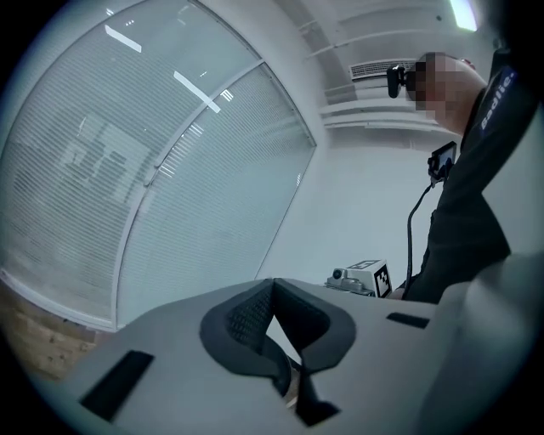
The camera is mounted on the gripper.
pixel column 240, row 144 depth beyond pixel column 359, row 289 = 66 cm
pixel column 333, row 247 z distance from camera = 116 cm
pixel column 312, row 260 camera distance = 121 cm
